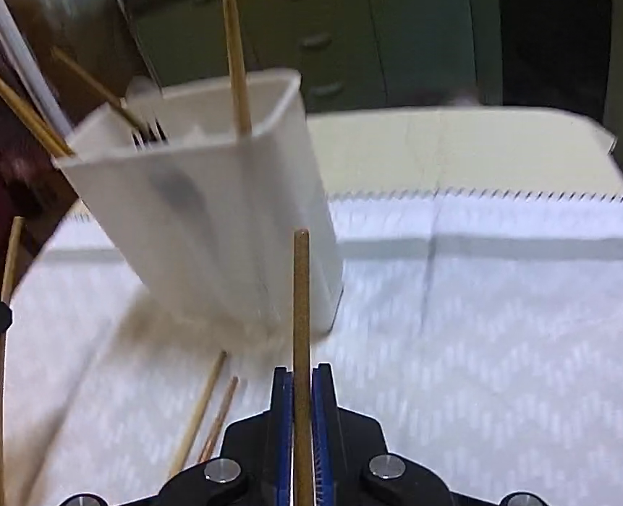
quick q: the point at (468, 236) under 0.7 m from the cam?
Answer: yep
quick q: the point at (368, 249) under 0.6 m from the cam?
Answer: yep
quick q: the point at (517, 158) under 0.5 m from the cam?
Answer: yep
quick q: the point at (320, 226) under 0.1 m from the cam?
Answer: nope
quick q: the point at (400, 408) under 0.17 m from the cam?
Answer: nope
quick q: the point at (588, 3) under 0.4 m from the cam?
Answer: nope
